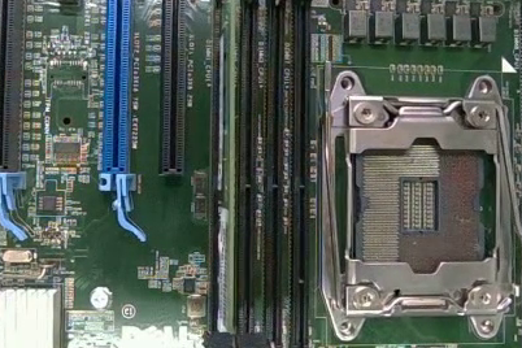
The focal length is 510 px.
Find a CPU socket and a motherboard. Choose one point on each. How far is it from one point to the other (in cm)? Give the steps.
CPU socket: at (421, 214), depth ≈ 19.9 cm
Motherboard: at (147, 101), depth ≈ 19.6 cm
Offset across the image ≈ 11.5 cm
Depth offset = 19.9 - 19.6 = 0.3 cm
Straight-line distance = √(offset across the image² + depth offset²) = √(11.5² + 0.3²) = 11.5 cm
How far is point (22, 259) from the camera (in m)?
0.189
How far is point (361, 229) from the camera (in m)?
0.196
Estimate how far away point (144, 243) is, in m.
0.194
